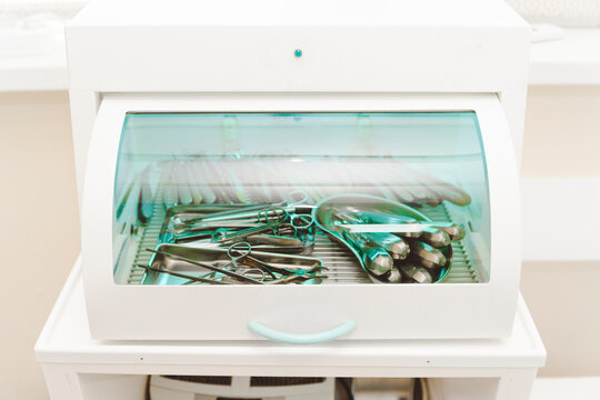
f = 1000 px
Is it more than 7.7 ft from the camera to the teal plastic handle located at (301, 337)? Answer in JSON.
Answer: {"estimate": false}
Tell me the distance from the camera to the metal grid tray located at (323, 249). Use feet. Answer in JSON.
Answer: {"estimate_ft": 4.5}
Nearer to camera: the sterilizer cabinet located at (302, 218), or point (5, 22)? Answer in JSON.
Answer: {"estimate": "sterilizer cabinet located at (302, 218)"}
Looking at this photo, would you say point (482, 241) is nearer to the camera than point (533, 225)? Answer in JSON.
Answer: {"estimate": true}
